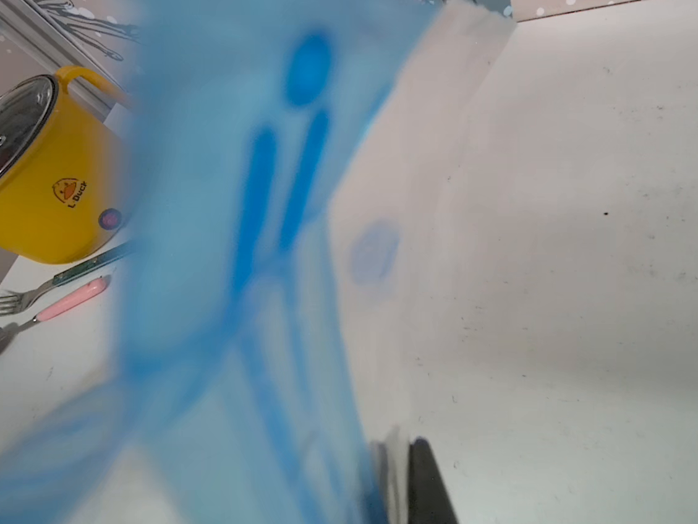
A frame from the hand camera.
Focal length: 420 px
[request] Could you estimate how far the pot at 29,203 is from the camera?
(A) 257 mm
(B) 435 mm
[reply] (B) 435 mm
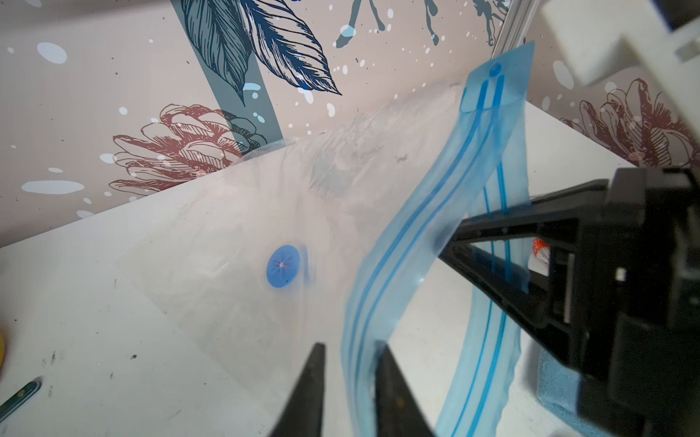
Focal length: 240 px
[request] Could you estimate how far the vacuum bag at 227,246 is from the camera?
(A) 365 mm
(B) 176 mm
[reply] (A) 365 mm
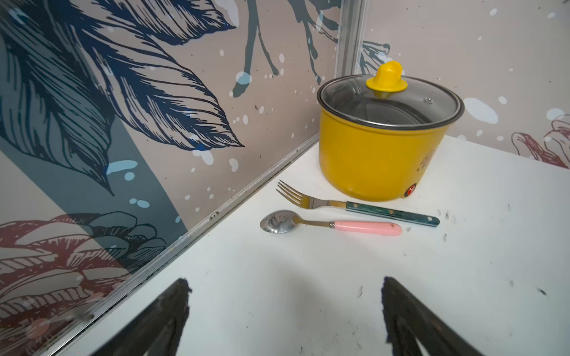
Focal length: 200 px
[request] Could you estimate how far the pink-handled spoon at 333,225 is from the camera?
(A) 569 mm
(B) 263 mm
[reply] (B) 263 mm
